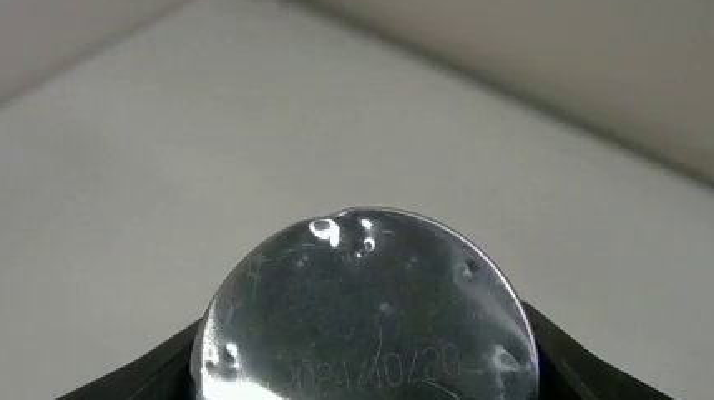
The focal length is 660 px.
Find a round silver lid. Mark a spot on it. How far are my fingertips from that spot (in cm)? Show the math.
Where the fingertips would meet: at (375, 318), depth ~ 14.9 cm
Round silver lid: at (367, 365), depth ~ 10.4 cm
Forward = object depth - fingertip depth = 10.4 - 14.9 = -4.5 cm
Right of the fingertips ~ 0.0 cm
Down from the fingertips ~ 0.2 cm
Distance = sqrt(forward**2 + right**2 + down**2) = sqrt((-4.5)**2 + 0.0**2 + 0.2**2) = 4.5 cm
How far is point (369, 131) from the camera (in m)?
0.615
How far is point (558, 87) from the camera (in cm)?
62.4
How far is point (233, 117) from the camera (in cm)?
63.4
